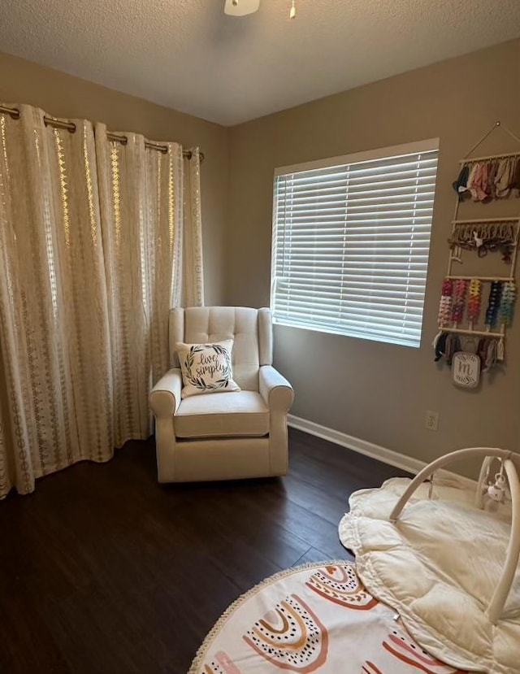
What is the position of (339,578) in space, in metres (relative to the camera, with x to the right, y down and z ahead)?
(0.33, 1.02, 1.57)

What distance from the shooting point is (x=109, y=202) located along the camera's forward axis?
91.0 inches

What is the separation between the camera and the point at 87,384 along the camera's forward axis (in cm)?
243

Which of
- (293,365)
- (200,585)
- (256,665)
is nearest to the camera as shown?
(256,665)

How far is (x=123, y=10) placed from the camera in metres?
1.66

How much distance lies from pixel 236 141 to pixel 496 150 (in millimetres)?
1943

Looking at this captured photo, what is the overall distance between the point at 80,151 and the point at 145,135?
61cm

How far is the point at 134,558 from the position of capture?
5.45ft

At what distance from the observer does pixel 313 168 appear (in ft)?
8.71

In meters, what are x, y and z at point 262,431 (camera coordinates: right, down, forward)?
(0.01, 0.54, 2.15)

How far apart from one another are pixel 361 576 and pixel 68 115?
290cm

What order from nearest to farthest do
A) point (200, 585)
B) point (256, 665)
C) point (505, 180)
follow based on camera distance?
point (256, 665)
point (200, 585)
point (505, 180)

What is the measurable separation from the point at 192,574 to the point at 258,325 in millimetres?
1637

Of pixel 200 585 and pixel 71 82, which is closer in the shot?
pixel 200 585

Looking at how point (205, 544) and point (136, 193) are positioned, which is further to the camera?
point (136, 193)

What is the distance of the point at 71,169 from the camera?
7.21 feet

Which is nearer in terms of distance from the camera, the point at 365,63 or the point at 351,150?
the point at 365,63

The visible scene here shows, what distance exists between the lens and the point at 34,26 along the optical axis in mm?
1770

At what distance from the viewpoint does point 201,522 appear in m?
1.89

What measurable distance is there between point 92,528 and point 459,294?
2.29 meters

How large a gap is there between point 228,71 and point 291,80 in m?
0.39

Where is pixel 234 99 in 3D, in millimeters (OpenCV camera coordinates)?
(-177, -1640, 2574)

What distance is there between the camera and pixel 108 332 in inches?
93.5
